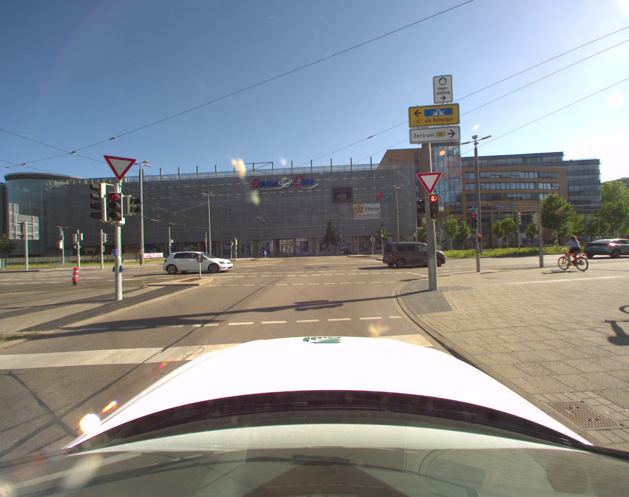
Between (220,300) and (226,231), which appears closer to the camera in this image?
(220,300)

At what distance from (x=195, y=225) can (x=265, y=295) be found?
6560 centimetres

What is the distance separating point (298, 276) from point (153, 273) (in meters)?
11.1

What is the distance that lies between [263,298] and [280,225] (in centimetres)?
5729

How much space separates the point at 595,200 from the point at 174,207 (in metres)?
129

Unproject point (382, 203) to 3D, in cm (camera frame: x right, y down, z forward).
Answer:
(1670, -1142, 6200)

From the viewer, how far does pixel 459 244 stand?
6644cm

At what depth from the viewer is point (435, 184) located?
26.2 feet

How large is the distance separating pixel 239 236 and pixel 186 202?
1750 centimetres

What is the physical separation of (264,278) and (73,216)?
3477 inches

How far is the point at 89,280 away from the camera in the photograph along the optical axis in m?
13.4

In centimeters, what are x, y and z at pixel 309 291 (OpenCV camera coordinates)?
(-32, 155, 830)

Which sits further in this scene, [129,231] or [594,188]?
[594,188]

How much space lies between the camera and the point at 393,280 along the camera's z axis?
34.9 ft

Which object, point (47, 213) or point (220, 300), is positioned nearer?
point (220, 300)

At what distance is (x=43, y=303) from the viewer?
6804 mm

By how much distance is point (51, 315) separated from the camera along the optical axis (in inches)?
215

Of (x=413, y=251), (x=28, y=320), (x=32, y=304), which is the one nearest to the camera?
(x=28, y=320)

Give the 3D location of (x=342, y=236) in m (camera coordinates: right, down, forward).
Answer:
(6.20, -2.91, 62.49)

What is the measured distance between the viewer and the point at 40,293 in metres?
8.78

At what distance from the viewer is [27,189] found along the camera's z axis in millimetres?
66487

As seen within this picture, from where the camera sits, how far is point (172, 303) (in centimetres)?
672

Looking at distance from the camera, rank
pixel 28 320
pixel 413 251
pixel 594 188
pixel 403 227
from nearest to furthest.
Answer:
pixel 28 320
pixel 413 251
pixel 403 227
pixel 594 188
